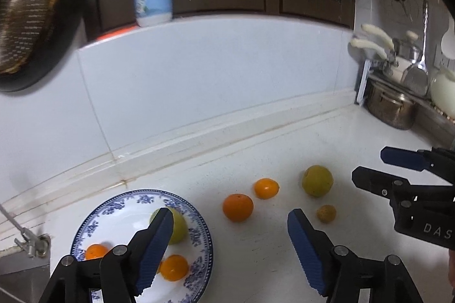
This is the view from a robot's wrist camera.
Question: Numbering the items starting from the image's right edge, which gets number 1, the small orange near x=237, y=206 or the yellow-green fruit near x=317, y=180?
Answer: the yellow-green fruit

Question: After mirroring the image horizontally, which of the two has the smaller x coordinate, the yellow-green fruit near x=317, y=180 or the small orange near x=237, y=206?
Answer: the yellow-green fruit

